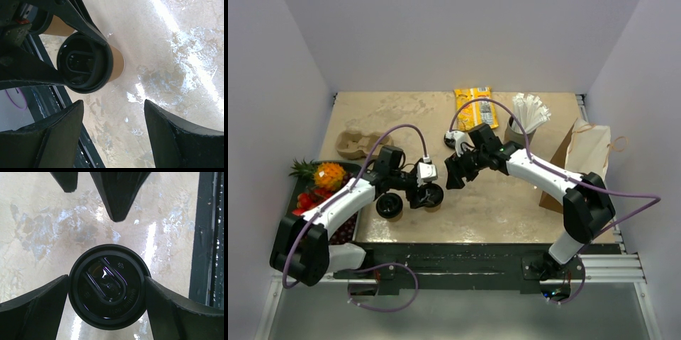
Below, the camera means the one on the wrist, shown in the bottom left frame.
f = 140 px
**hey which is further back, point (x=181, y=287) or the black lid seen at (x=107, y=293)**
point (x=181, y=287)

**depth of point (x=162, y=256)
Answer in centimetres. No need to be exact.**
around 25 centimetres

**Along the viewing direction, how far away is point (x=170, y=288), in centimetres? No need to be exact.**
around 24 centimetres

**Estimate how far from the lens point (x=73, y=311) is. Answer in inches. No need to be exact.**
around 9 inches

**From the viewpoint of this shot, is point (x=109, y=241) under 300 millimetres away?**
yes

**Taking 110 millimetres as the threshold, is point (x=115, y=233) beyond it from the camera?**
yes

